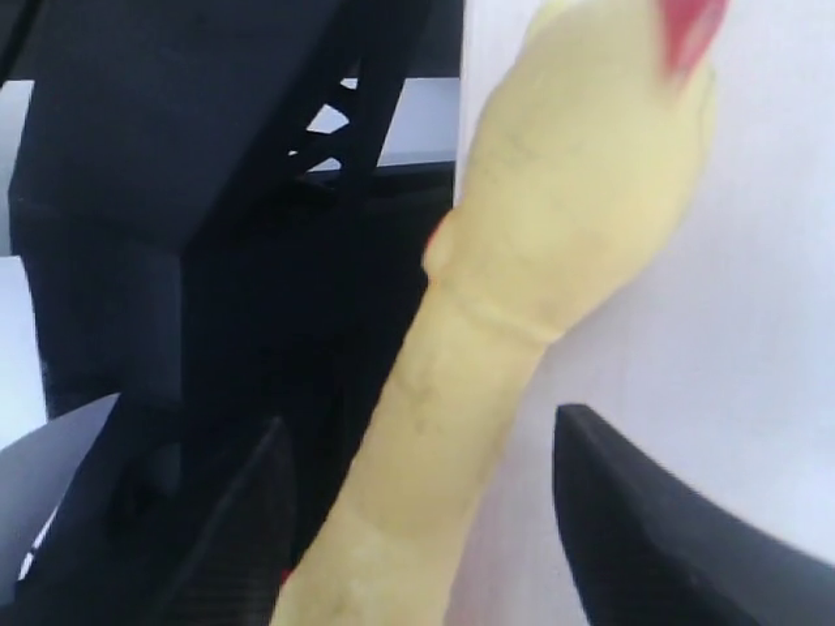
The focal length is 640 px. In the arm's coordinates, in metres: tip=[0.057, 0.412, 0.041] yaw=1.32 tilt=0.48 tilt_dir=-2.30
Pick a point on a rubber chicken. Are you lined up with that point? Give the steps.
Rubber chicken: pixel (521, 234)
Spot straight below the gripper: (428, 460)
Error right in the image ≈ 0.016 m
Error up in the image ≈ 0.043 m
Image right, in the arm's axes = (cos(yaw), sin(yaw)) = (cos(1.32), sin(1.32)) = (0.248, 0.969)
Image up, in the arm's axes = (-sin(yaw), cos(yaw)) = (-0.969, 0.248)
Move = error right · image right + error up · image up = 0.016 · (0.248, 0.969) + 0.043 · (-0.969, 0.248) = (-0.038, 0.026) m
Target = tip + move = (0.057, 0.412) + (-0.038, 0.026) = (0.019, 0.438) m
Length of the move = √((-0.038)² + 0.026²) = 0.046 m
Lined up (within 0.02 m)? 0.046 ≥ 0.02, so no
